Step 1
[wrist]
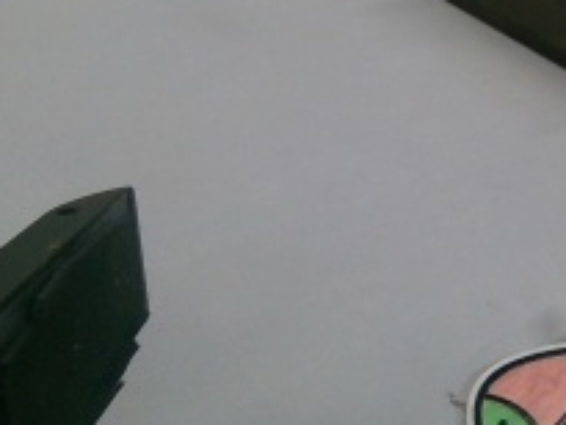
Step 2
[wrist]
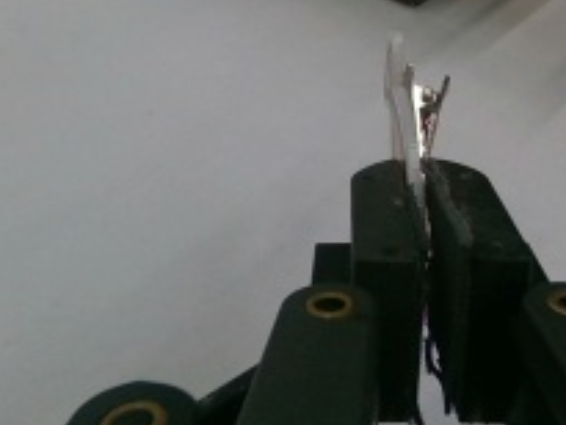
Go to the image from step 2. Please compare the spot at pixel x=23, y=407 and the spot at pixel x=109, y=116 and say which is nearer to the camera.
The spot at pixel x=23, y=407.
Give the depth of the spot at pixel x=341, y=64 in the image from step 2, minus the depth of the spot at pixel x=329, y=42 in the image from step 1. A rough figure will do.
-77mm.
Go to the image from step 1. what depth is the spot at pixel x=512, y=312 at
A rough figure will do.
166mm.
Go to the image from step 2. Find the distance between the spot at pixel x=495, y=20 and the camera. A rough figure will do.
236mm.
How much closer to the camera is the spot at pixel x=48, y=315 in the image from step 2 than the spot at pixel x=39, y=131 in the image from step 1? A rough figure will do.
59mm.
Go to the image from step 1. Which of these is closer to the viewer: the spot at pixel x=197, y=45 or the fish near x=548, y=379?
The fish near x=548, y=379.
